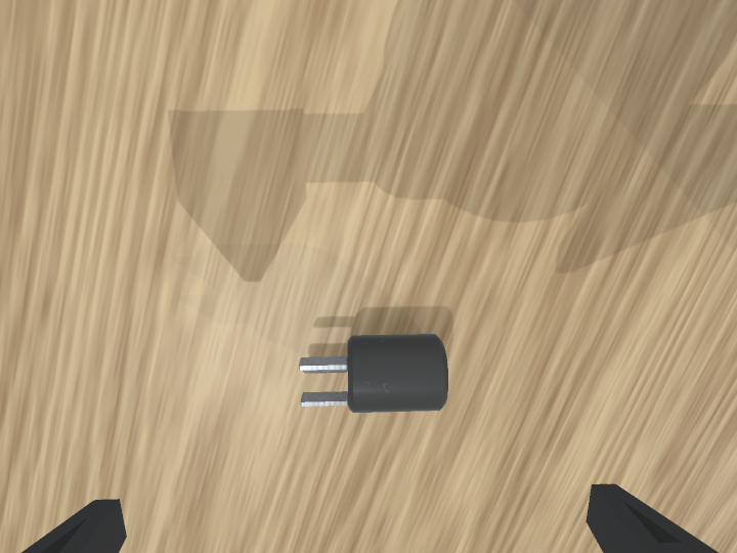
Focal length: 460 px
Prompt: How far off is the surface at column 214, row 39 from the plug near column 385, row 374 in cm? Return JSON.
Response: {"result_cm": 11.4}

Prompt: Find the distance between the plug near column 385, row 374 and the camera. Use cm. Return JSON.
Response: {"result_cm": 14.2}

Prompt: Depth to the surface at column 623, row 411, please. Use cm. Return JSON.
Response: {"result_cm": 17.8}

